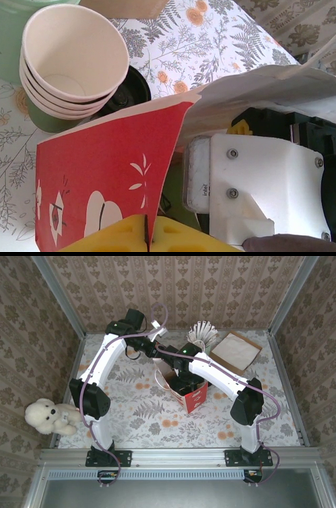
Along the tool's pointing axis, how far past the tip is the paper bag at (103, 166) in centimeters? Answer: Roughly 3.6 cm ahead of the tips.
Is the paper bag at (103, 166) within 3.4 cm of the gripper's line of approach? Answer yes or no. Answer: yes
